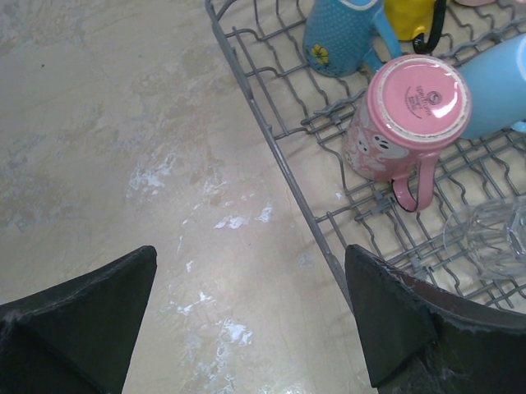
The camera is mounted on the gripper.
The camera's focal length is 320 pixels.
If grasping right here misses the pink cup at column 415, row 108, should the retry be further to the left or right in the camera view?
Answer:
right
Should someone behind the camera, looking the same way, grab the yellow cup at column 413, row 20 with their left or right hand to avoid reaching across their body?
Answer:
right
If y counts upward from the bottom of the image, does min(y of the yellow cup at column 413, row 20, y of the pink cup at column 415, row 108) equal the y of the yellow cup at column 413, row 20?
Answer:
no
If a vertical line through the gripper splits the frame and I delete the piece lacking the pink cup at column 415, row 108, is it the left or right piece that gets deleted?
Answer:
left
